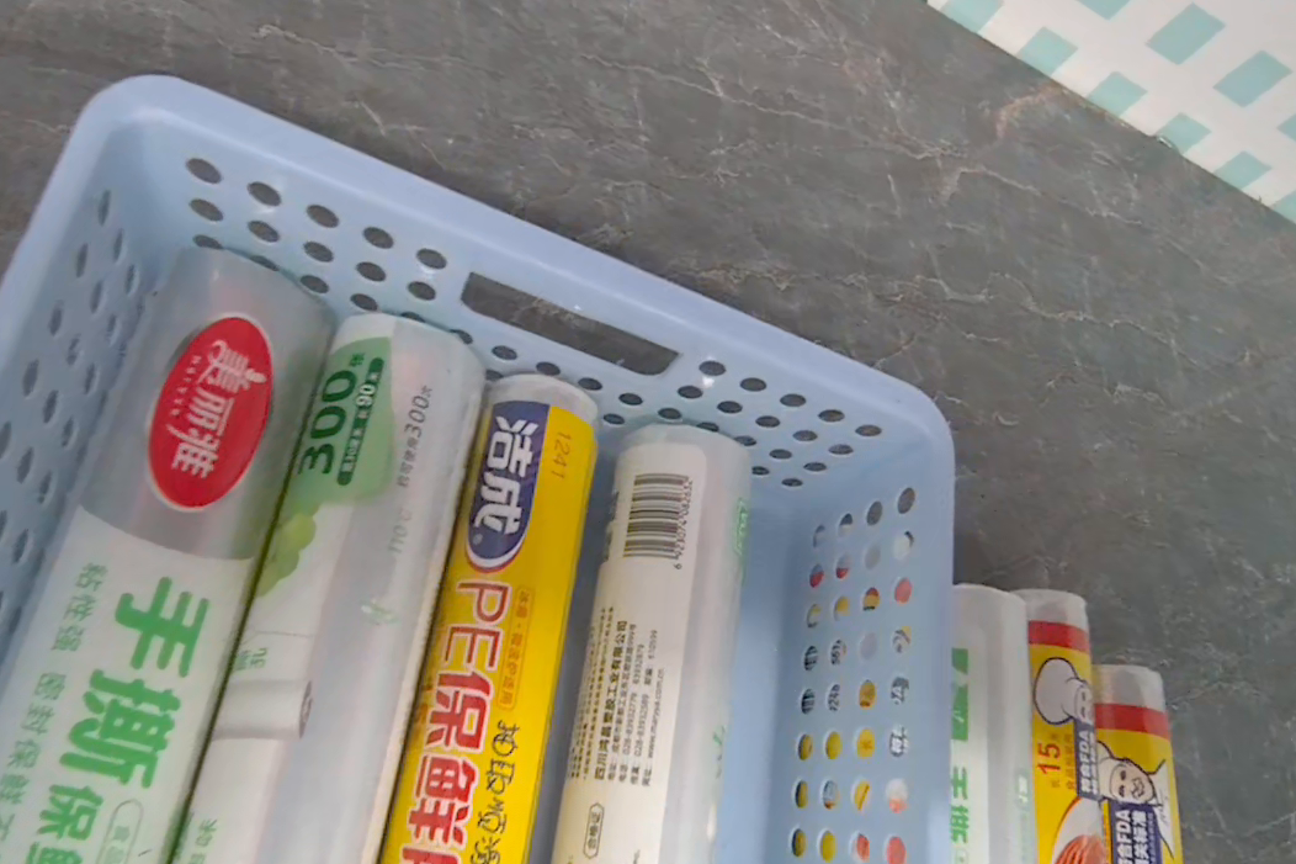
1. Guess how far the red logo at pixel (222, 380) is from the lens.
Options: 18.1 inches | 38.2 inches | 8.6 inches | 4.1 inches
8.6 inches
